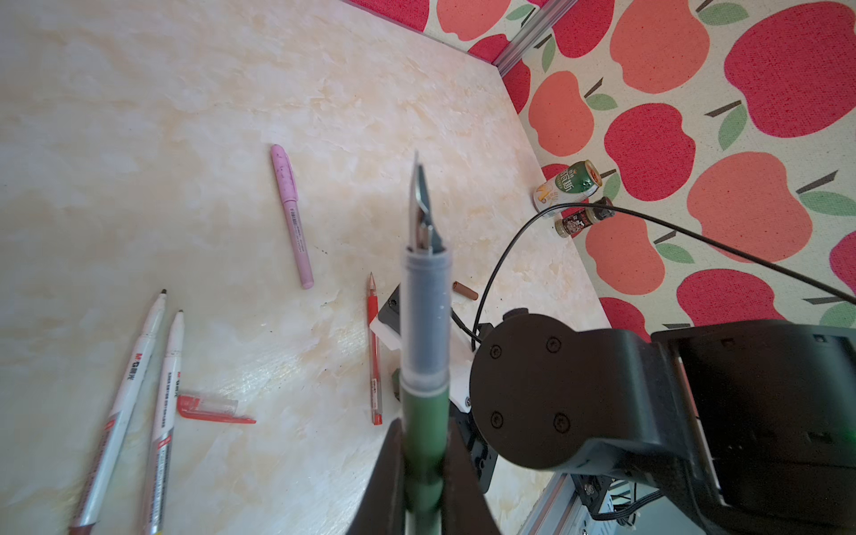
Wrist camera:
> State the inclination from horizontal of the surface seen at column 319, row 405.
Roughly 0 deg
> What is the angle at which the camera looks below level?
Roughly 46 deg
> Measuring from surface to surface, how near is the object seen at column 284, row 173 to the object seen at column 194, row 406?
Roughly 9.7 cm
